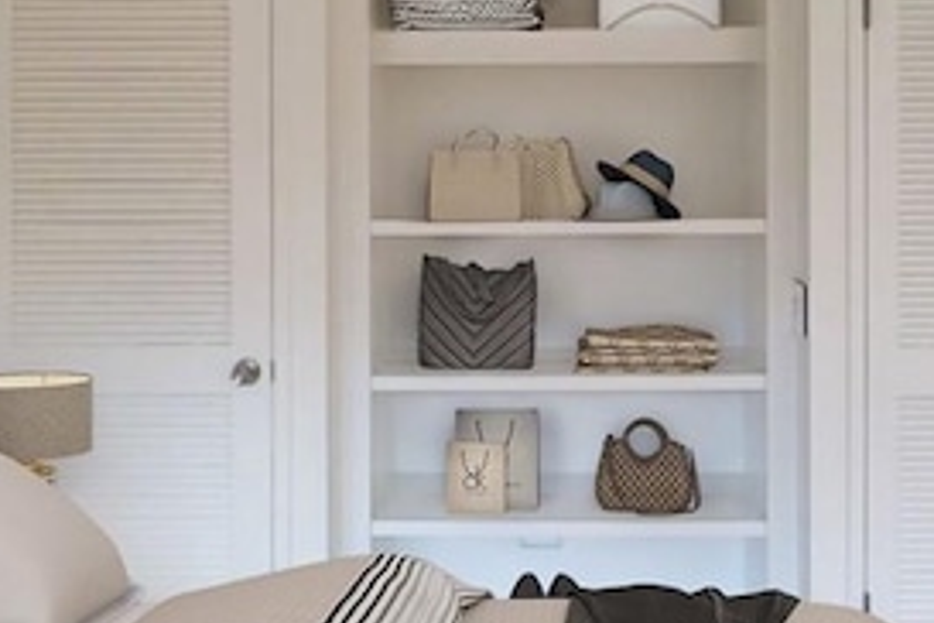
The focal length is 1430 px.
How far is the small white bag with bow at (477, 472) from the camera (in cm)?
359.6
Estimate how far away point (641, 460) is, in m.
3.594
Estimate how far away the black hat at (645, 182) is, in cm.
366.4
